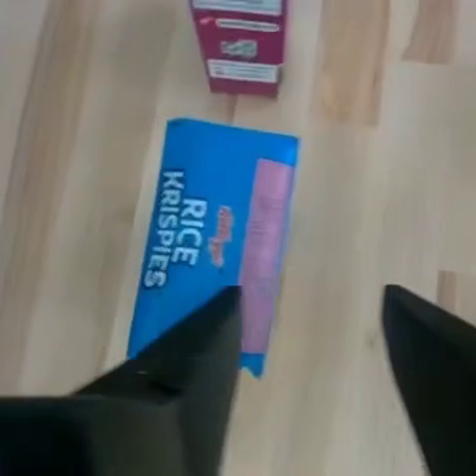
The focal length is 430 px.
Q: Do you need to move left to be aligned with the pink Raisin Bran cereal box at (238, 24)? Return JSON.
A: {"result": true}
Q: How far forward along the approach axis does the pink Raisin Bran cereal box at (238, 24) sit relative to the gripper's fingertips (centimeters)? Return JSON.
A: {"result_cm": 11.5}
Q: Is the pink Raisin Bran cereal box at (238, 24) higher or lower than the gripper's aim point in the wrist camera, and by what distance (centimeters)? Return JSON. Use signs: + is down.
A: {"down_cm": -7.6}
